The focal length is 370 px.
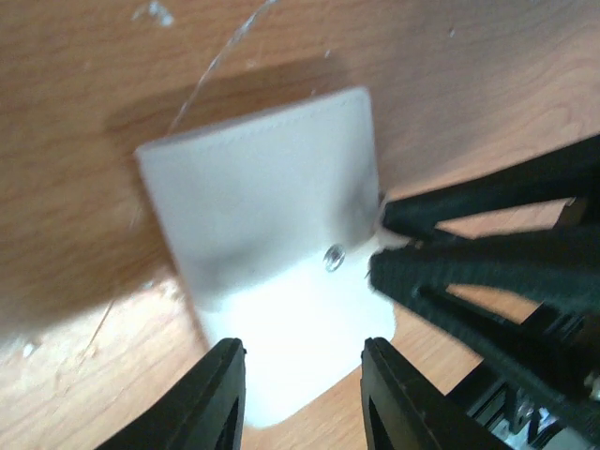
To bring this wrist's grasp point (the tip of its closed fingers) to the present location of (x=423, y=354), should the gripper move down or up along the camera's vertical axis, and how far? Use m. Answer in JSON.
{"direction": "down", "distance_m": 0.041}

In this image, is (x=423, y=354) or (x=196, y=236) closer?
(x=196, y=236)

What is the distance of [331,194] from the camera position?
0.117 meters

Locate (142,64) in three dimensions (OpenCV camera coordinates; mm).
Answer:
(-40, -42, 94)

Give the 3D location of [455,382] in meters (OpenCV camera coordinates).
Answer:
(0.108, 0.107, 0.248)

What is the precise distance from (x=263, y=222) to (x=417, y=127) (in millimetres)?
91

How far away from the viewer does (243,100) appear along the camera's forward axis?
11.1 centimetres

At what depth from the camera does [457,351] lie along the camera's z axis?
0.237 m

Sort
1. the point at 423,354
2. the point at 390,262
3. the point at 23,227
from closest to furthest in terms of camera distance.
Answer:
the point at 23,227 < the point at 390,262 < the point at 423,354

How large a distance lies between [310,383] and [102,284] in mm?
81

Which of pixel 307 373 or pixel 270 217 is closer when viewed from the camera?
pixel 270 217

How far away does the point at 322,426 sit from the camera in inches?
7.03

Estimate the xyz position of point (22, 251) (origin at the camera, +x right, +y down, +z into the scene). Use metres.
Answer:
(-0.068, 0.006, 0.090)

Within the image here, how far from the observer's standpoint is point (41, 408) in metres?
0.103

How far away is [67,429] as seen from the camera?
4.27 inches

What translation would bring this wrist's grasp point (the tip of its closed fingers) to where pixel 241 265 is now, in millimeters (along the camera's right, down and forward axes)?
(-18, -23, 12)

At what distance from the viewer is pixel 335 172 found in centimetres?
11.6

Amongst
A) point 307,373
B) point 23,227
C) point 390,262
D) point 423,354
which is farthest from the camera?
point 423,354

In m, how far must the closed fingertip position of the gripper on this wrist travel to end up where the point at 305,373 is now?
0.044

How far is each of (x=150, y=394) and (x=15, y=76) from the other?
0.099 meters

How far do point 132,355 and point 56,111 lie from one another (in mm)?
73

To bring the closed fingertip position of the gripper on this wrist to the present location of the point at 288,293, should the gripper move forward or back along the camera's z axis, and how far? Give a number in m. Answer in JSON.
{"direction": "forward", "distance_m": 0.024}

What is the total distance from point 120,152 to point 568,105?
26.5cm

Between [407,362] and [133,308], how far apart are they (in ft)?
0.262

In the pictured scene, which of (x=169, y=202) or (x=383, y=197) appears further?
(x=383, y=197)

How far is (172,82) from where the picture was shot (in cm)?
9.9

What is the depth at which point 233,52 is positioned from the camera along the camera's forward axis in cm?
10.6
